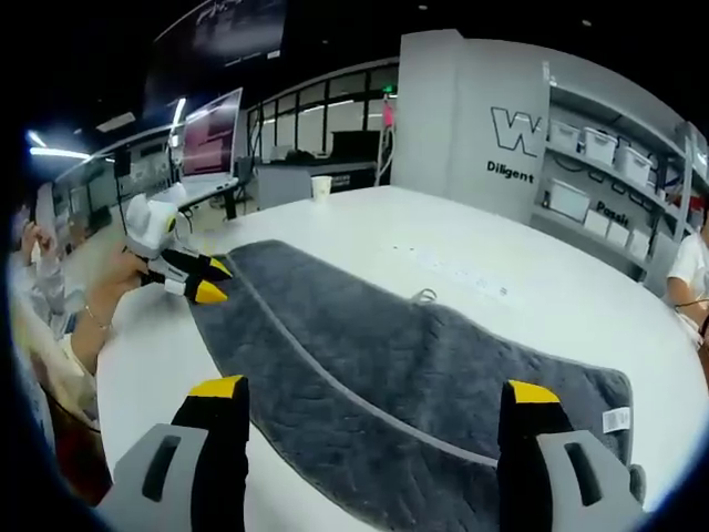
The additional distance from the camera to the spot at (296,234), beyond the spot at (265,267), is 14.0 cm.
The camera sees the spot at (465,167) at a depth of 216.8 cm.
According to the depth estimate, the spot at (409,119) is 217.9 cm from the camera.
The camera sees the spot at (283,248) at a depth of 43.5 cm.
